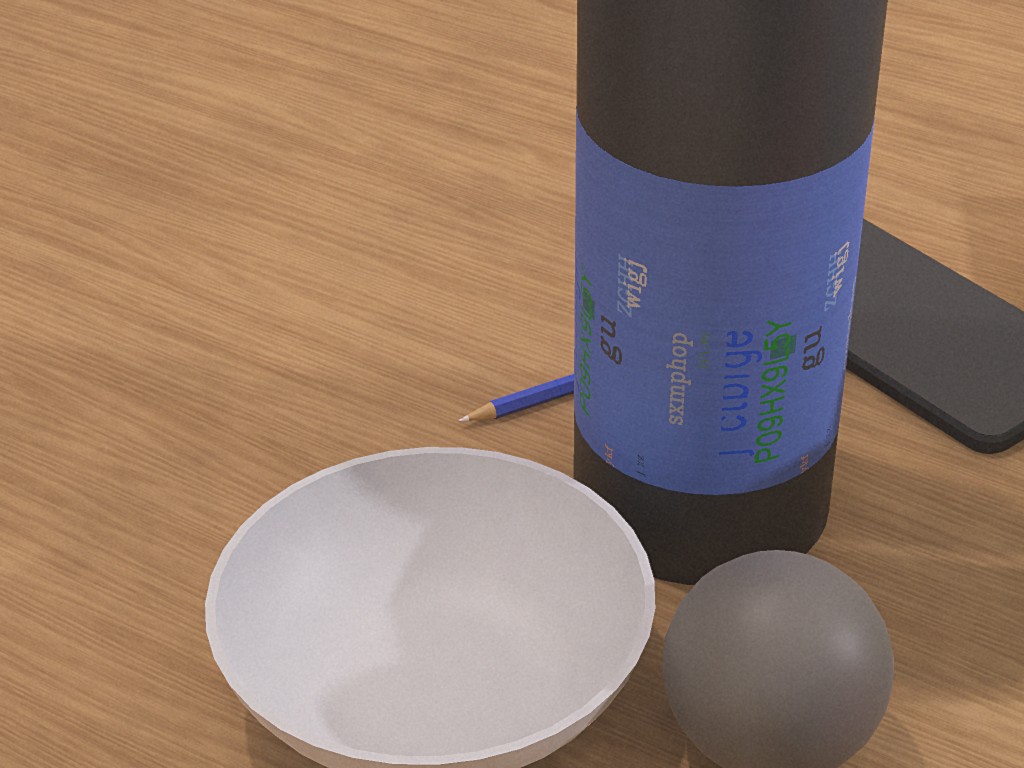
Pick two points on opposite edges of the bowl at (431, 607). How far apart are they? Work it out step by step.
Physical span ≈ 13.3 cm
Endpoints: (205, 607), (654, 607)
Span in pixels = 654 - 205 = 449 px
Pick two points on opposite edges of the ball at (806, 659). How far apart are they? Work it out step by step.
Physical span ≈ 6.5 cm
Endpoints: (663, 659), (893, 659)
Span in pixels = 893 - 663 = 230 px
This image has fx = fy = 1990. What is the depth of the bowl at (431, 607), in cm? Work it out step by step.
Depth = focal length · physical span / span in pixels = 1990 · 13.3 / 449 = 58.9 cm
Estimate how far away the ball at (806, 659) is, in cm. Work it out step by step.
Depth = focal length · physical span / span in pixels = 1990 · 6.5 / 230 = 56.2 cm
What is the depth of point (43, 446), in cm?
71.3
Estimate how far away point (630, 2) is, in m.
0.535
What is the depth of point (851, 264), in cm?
60.2
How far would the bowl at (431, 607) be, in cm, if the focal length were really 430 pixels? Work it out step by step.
Depth = focal length · physical span / span in pixels = 430 · 13.3 / 449 = 12.7 cm
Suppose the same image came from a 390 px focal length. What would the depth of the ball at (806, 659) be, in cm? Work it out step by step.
Depth = focal length · physical span / span in pixels = 390 · 6.5 / 230 = 11.0 cm
